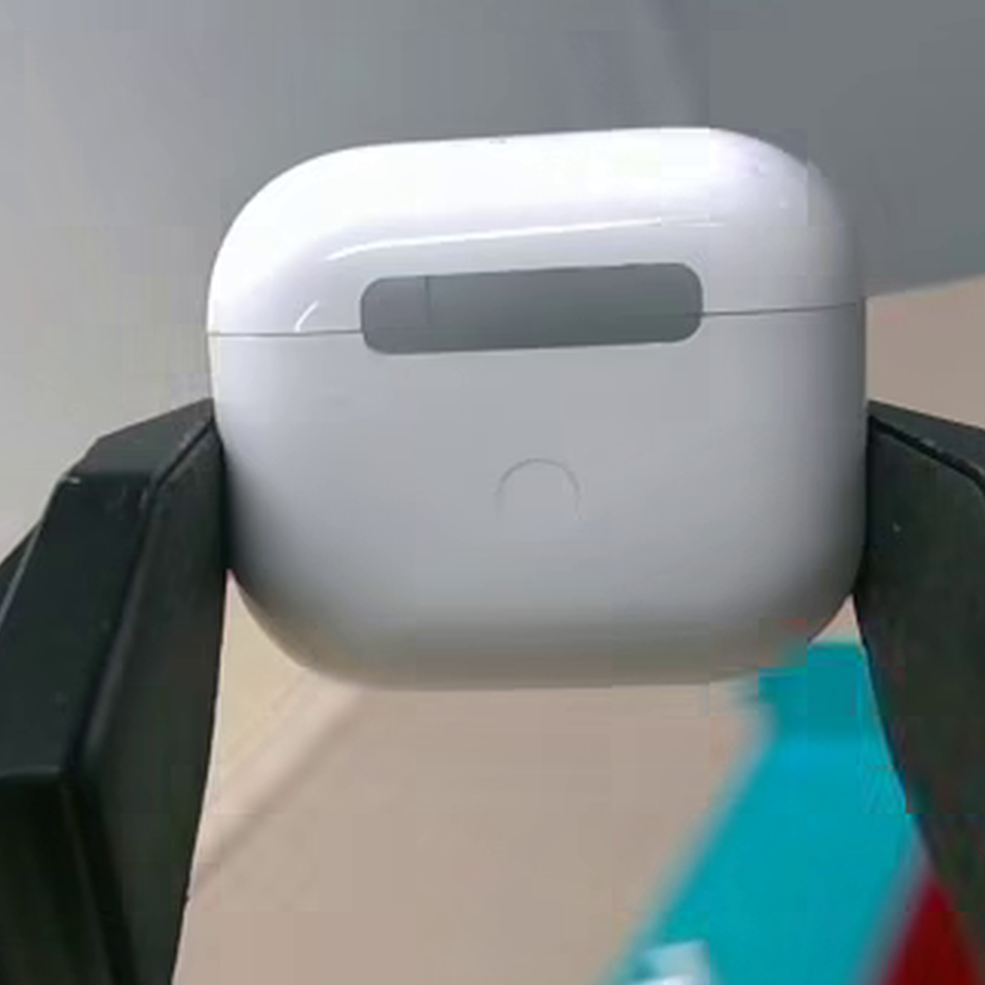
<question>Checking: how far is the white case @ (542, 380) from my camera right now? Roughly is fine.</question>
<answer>Approx. 3 inches.</answer>
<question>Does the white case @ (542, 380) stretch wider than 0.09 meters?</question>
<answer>No.</answer>
